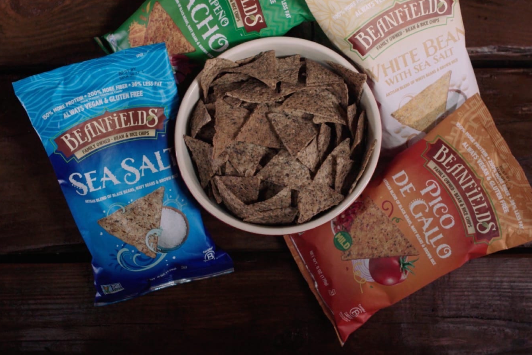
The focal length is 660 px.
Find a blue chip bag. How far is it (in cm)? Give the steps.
Position in the image: (122, 170)
Edge pixels: (83, 62), (163, 285)
Apparent span = sqrt((163 - 83)^2 + (285 - 62)^2) = 237 px
Actual span ≈ 24.2 cm
Depth = focal length * actual span / apparent span = 660 * 24.2 / 237 = 67.4 cm
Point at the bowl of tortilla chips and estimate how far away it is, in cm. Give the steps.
Position in the image: (277, 135)
Edge pixels: (178, 164), (377, 107)
Apparent span = sqrt((377 - 178)^2 + (164 - 107)^2) = 207 px
Actual span ≈ 20.1 cm
Depth = focal length * actual span / apparent span = 660 * 20.1 / 207 = 64.1 cm
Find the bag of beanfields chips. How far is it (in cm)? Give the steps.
Position in the image: (420, 220)
Edge pixels: (315, 294), (512, 155)
Apparent span = sqrt((512 - 315)^2 + (294 - 155)^2) = 241 px
Actual span ≈ 25.1 cm
Depth = focal length * actual span / apparent span = 660 * 25.1 / 241 = 68.7 cm
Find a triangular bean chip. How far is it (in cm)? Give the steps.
Position in the image: (316, 105)
Edge pixels: (286, 98), (345, 114)
Apparent span = sqrt((345 - 286)^2 + (114 - 98)^2) = 61 px
Actual span ≈ 6.0 cm
Depth = focal length * actual span / apparent span = 660 * 6.0 / 61 = 64.9 cm
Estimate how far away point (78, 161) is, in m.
0.668
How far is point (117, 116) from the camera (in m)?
0.673
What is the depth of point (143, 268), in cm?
69.8
